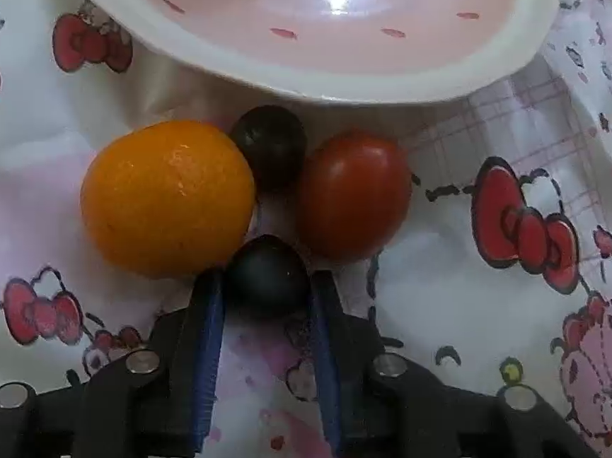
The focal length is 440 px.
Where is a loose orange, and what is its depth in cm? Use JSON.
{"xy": [167, 197], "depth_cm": 9.4}
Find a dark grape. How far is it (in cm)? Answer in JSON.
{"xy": [267, 283], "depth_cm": 11.2}
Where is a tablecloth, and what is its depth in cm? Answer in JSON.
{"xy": [544, 283], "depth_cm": 12.9}
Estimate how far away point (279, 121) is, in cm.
12.5
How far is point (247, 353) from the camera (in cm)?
11.8
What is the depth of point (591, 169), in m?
0.138
